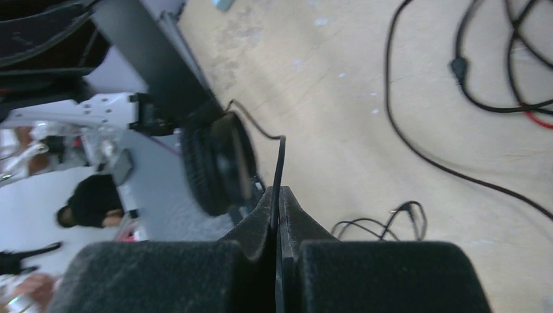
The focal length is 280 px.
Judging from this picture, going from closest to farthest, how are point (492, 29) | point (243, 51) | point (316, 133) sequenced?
point (492, 29), point (316, 133), point (243, 51)

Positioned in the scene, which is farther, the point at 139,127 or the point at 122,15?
the point at 139,127

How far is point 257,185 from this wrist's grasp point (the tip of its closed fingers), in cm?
35.8

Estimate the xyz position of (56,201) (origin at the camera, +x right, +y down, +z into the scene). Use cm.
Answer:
(-193.0, 34.2, 239.5)

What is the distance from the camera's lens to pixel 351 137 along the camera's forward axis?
0.39m

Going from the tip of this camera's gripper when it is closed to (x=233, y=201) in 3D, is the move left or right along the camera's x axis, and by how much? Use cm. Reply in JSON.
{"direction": "left", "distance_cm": 2.9}

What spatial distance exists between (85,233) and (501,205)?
291.9 centimetres

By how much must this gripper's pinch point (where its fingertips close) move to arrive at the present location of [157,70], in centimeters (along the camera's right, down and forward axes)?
(-6.0, -6.0, -1.0)

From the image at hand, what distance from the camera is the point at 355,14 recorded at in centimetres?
37.0

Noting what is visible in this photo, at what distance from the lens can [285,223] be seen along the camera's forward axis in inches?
3.62

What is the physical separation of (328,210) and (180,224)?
1.440 feet

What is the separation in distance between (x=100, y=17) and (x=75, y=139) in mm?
1699

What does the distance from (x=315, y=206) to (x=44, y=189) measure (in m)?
2.84

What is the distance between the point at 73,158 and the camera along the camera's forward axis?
158.0 centimetres

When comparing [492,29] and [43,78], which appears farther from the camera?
[492,29]

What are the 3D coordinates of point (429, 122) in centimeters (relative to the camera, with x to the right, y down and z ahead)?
(16.9, -4.4, 32.3)

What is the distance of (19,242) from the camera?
2139 millimetres

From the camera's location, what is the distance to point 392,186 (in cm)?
35.8

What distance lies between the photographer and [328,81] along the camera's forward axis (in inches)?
16.00

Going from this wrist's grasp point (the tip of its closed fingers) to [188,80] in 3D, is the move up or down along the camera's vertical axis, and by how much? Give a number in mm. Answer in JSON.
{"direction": "up", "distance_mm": 57}

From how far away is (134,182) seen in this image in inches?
34.57

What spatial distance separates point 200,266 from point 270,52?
1.587 feet

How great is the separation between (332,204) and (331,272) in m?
0.40

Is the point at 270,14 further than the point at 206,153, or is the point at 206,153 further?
the point at 270,14

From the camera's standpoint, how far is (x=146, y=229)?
84.8 centimetres

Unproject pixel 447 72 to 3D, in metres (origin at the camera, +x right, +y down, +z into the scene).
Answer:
(0.181, -0.097, 0.307)

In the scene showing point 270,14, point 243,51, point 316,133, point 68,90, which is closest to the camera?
point 68,90
